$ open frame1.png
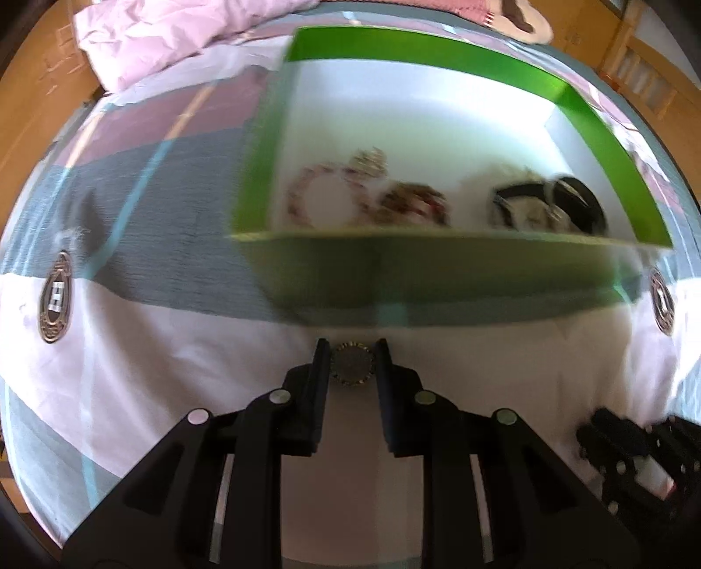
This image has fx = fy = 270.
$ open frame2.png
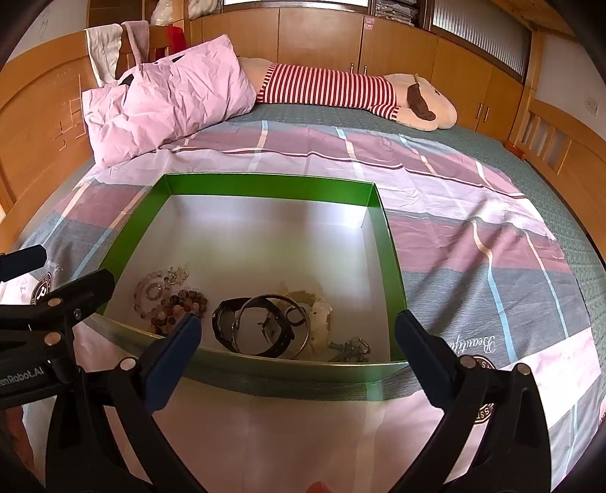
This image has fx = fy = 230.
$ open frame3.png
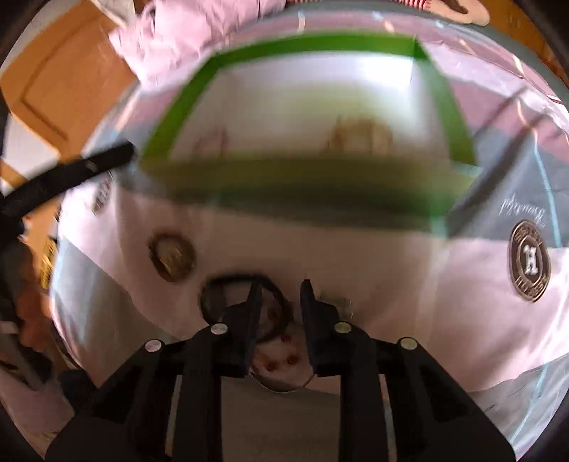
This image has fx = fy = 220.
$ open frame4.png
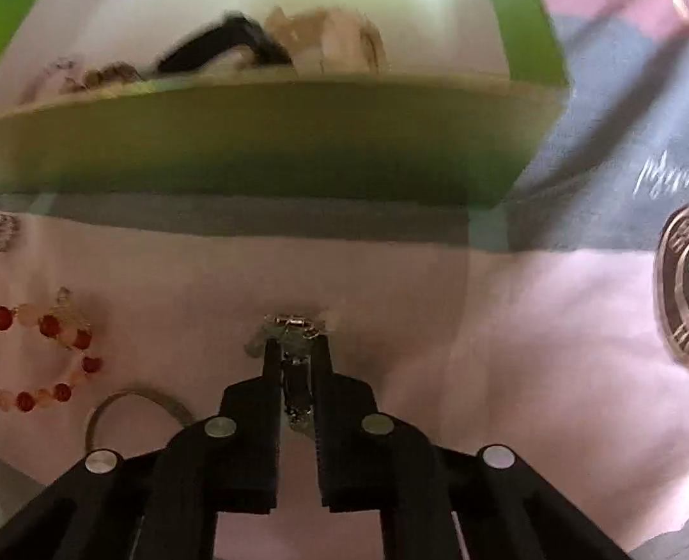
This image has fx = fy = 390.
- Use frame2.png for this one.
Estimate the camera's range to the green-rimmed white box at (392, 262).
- 19.1 cm
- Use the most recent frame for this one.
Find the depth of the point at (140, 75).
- 17.0 cm
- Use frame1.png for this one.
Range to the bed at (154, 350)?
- 12.1 cm
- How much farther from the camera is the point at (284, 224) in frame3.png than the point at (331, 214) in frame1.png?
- 3.1 cm
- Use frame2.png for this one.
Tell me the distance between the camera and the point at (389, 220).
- 33.2 cm
